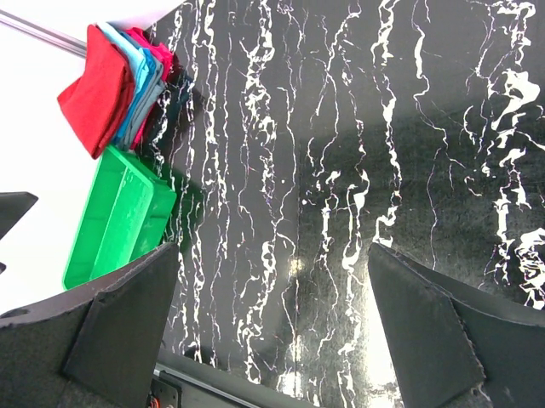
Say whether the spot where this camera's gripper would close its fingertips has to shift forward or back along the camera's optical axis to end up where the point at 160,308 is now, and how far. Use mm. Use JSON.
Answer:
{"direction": "back", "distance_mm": 22}

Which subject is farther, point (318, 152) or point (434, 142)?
point (318, 152)

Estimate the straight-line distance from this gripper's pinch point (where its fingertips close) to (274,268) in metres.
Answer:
0.331

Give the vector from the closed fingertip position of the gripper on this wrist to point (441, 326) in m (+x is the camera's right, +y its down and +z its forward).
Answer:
(0.045, 0.012, -0.064)

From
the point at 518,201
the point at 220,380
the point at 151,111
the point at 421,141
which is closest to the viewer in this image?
the point at 518,201

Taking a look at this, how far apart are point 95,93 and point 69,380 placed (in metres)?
0.757

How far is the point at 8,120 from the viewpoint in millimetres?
723

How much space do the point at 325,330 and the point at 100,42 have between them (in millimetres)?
720

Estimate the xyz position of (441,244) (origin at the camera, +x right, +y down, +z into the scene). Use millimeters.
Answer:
(169, 38, 339)

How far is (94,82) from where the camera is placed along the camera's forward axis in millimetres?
699

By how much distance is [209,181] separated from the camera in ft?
1.908

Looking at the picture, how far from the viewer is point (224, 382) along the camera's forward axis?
51.4 centimetres

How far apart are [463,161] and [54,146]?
2.812ft

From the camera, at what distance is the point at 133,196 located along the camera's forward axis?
2.434ft

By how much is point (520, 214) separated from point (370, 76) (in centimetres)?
22.8

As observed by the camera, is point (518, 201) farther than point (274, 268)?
No

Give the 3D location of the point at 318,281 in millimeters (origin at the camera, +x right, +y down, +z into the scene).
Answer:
(55, 95, 425)

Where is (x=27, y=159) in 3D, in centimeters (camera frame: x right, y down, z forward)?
(-56.3, -11.0, 74.7)

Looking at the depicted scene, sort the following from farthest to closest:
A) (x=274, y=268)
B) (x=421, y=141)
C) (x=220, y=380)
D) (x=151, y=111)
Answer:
(x=151, y=111) > (x=220, y=380) > (x=274, y=268) > (x=421, y=141)

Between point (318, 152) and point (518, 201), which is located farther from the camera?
point (318, 152)

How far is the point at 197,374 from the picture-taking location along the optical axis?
1.822 feet

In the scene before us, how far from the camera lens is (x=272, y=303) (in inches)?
18.46

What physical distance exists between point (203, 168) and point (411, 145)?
1.189 ft

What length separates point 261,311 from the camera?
1.575ft

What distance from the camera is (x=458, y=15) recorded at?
350 mm

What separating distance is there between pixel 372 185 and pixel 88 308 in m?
0.354

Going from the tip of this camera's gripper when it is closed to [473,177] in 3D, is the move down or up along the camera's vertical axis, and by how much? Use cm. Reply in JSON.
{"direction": "up", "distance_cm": 5.0}
